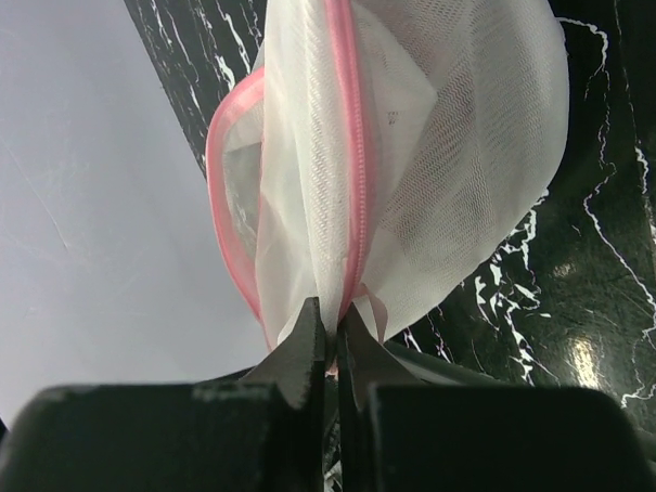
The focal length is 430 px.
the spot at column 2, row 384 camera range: 56.8 cm
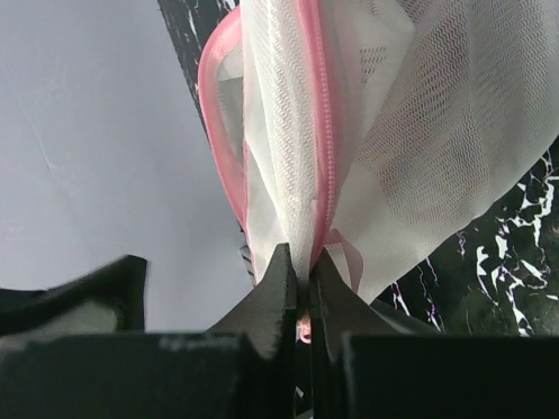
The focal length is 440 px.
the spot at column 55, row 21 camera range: 59.1 cm
